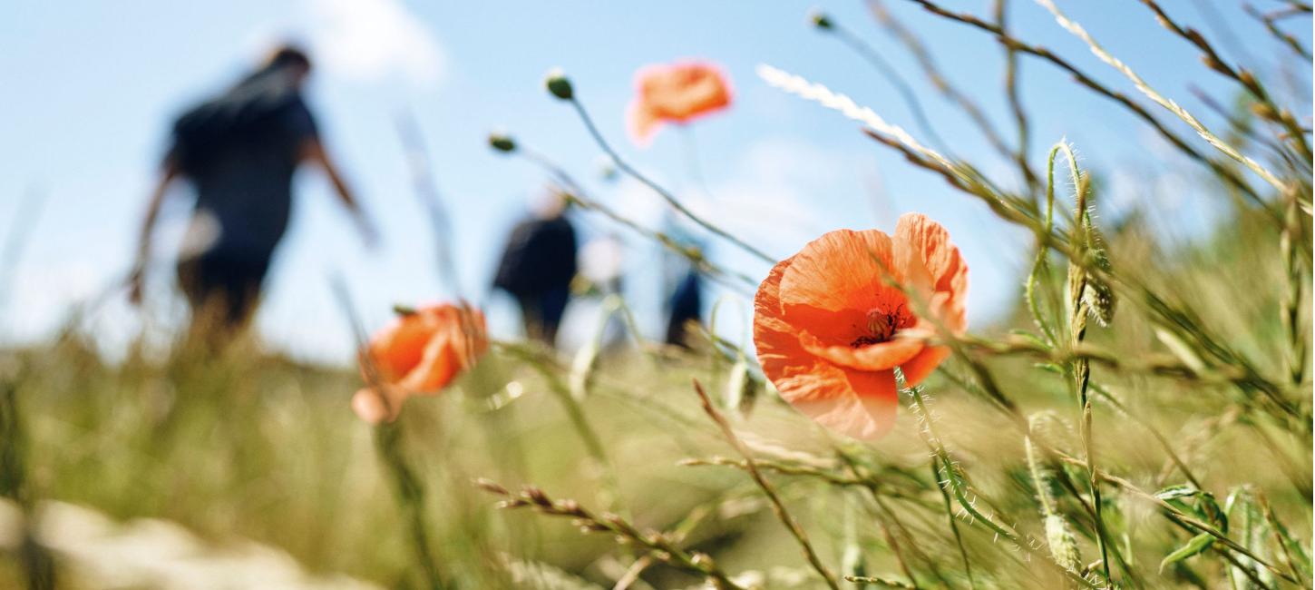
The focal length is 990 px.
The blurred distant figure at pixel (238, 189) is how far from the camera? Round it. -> 12 feet
